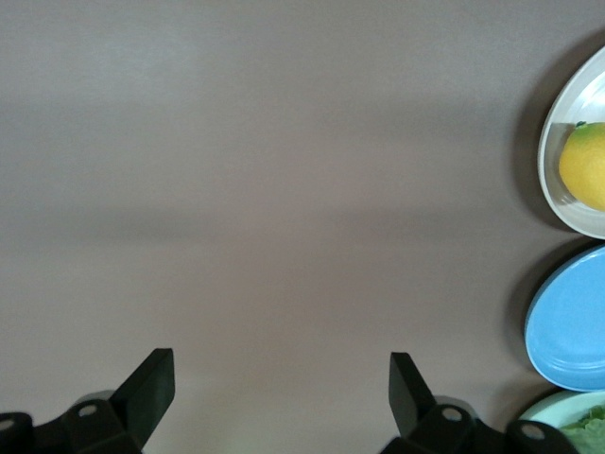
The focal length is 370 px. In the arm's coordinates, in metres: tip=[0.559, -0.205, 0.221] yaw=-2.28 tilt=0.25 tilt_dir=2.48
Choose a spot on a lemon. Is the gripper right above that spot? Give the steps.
Lemon: pixel (583, 165)
Going straight down, the gripper lands at: (292, 220)
Offset right in the image ≈ 0.251 m
Offset up in the image ≈ 0.057 m
Image right, in the arm's axes = (cos(yaw), sin(yaw)) = (cos(-2.28), sin(-2.28)) = (-0.651, -0.759)
Image up, in the arm's axes = (-sin(yaw), cos(yaw)) = (0.759, -0.651)
Move = offset right × image right + offset up × image up = 0.251 × (-0.651, -0.759) + 0.057 × (0.759, -0.651) = (-0.120, -0.228) m
Target = tip + move = (0.559, -0.205) + (-0.120, -0.228) = (0.439, -0.433) m
Distance to move = √((-0.120)² + (-0.228)²) = 0.258 m
Lined up (within 0.02 m)? 0.258 ≥ 0.02, so no
